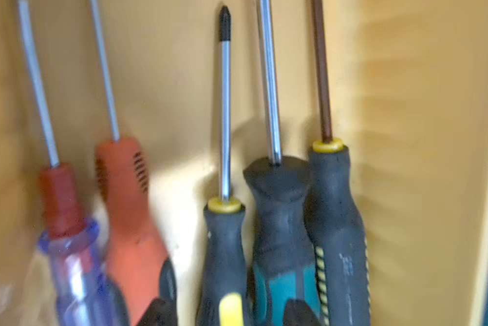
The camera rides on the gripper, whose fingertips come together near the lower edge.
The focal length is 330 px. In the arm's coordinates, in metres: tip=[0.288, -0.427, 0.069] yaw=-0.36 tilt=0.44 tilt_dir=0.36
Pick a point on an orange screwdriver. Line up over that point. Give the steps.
Orange screwdriver: pixel (139, 266)
Going straight down, the gripper lands at: (189, 235)
Offset right in the image ≈ -0.022 m
Offset up in the image ≈ -0.003 m
Image right, in the arm's axes = (cos(yaw), sin(yaw)) = (cos(-0.36), sin(-0.36)) = (0.936, -0.352)
Image up, in the arm's axes = (-sin(yaw), cos(yaw)) = (0.352, 0.936)
Move = offset right × image right + offset up × image up = -0.022 × (0.936, -0.352) + (-0.003) × (0.352, 0.936) = (-0.022, 0.005) m
New position = tip + move = (0.288, -0.427) + (-0.022, 0.005) = (0.266, -0.422) m
Distance to move = √((-0.022)² + 0.005²) = 0.023 m
Lined up before the move (within 0.02 m)? 0.023 ≥ 0.02, so no
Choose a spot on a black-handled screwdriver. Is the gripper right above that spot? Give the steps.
Black-handled screwdriver: pixel (333, 217)
Going straight down, the gripper lands at: (189, 235)
Offset right in the image ≈ 0.061 m
Offset up in the image ≈ 0.007 m
Image right, in the arm's axes = (cos(yaw), sin(yaw)) = (cos(-0.36), sin(-0.36)) = (0.936, -0.352)
Image up, in the arm's axes = (-sin(yaw), cos(yaw)) = (0.352, 0.936)
Move = offset right × image right + offset up × image up = 0.061 × (0.936, -0.352) + 0.007 × (0.352, 0.936) = (0.060, -0.015) m
New position = tip + move = (0.288, -0.427) + (0.060, -0.015) = (0.348, -0.442) m
Distance to move = √(0.060² + (-0.015)²) = 0.062 m
Lined up (within 0.02 m)? 0.062 ≥ 0.02, so no
